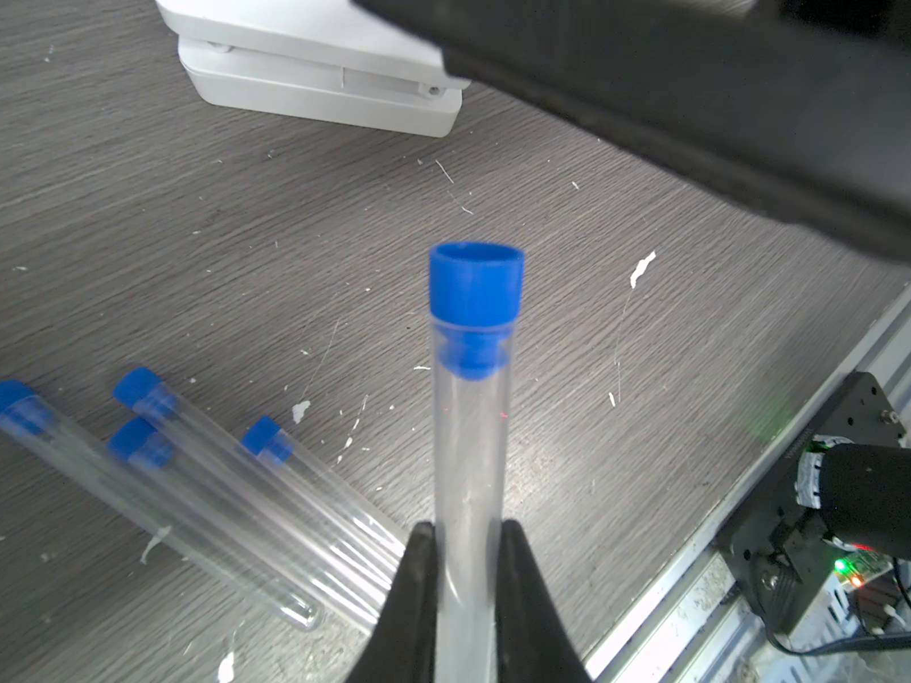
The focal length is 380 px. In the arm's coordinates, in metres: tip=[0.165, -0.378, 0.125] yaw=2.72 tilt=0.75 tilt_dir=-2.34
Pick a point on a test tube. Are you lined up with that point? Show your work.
Test tube: pixel (11, 406)
Going straight down, the gripper lands at: (390, 483)
Gap right in the picture: about -0.151 m
Gap up in the picture: about 0.034 m
Picture right, in the arm's axes = (cos(yaw), sin(yaw)) = (cos(2.72), sin(2.72)) = (-0.912, 0.409)
Picture up, in the arm's axes = (-sin(yaw), cos(yaw)) = (-0.409, -0.912)
Move = gap right * picture right + gap up * picture up = -0.151 * (-0.912, 0.409) + 0.034 * (-0.409, -0.912) = (0.124, -0.093) m
New position = tip + move = (0.165, -0.378) + (0.124, -0.093) = (0.289, -0.471) m
Distance to move = sqrt(0.124^2 + (-0.093)^2) = 0.155 m
Lined up (within 0.02 m)? 0.155 >= 0.02, so no
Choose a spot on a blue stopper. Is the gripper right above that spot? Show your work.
Blue stopper: pixel (265, 439)
Going straight down, the gripper lands at: (390, 483)
Gap right in the picture: about -0.060 m
Gap up in the picture: about 0.021 m
Picture right, in the arm's axes = (cos(yaw), sin(yaw)) = (cos(2.72), sin(2.72)) = (-0.912, 0.409)
Picture up, in the arm's axes = (-sin(yaw), cos(yaw)) = (-0.409, -0.912)
Move = gap right * picture right + gap up * picture up = -0.060 * (-0.912, 0.409) + 0.021 * (-0.409, -0.912) = (0.046, -0.044) m
New position = tip + move = (0.165, -0.378) + (0.046, -0.044) = (0.211, -0.422) m
Distance to move = sqrt(0.046^2 + (-0.044)^2) = 0.064 m
Lined up (within 0.02 m)? 0.064 >= 0.02, so no
